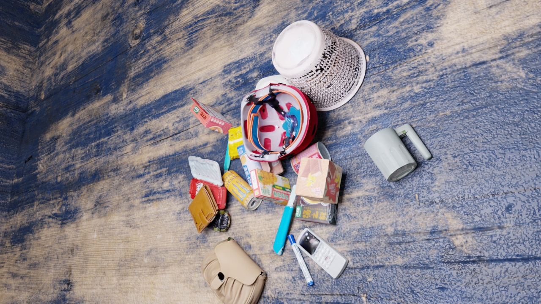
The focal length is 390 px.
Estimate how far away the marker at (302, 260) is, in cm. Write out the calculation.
Edge pixels: (289, 234), (311, 285)
Real span across the line of sight ≈ 15.0 cm
Apparent span = sqrt((311 - 289)^2 + (285 - 234)^2) = 56 px
Depth = focal length * real span / apparent span = 390 * 15.0 / 56 = 104.5 cm
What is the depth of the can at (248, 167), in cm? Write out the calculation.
Edge pixels: (239, 145), (252, 187)
Real span across the line of sight ≈ 13.1 cm
Apparent span = sqrt((252 - 239)^2 + (187 - 145)^2) = 44 px
Depth = focal length * real span / apparent span = 390 * 13.1 / 44 = 116.1 cm
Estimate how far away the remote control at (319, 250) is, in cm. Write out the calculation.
Edge pixels: (299, 235), (343, 271)
Real span across the line of sight ≈ 14.7 cm
Apparent span = sqrt((343 - 299)^2 + (271 - 235)^2) = 57 px
Depth = focal length * real span / apparent span = 390 * 14.7 / 57 = 100.6 cm
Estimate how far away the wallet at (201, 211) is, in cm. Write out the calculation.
Edge pixels: (205, 184), (199, 232)
Real span across the line of sight ≈ 15.3 cm
Apparent span = sqrt((205 - 199)^2 + (232 - 184)^2) = 48 px
Depth = focal length * real span / apparent span = 390 * 15.3 / 48 = 124.3 cm
